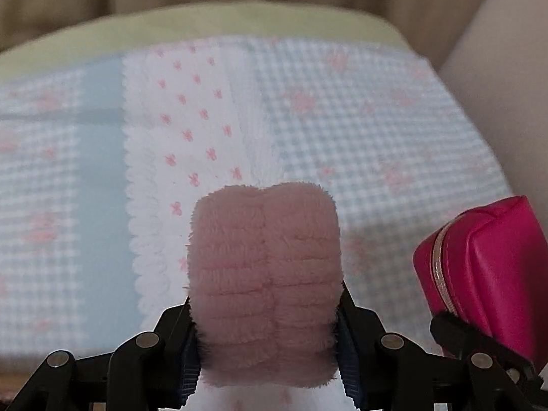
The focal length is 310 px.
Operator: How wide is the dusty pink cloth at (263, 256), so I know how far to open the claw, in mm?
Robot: 48 mm
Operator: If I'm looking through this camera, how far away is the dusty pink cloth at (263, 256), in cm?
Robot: 9.1 cm
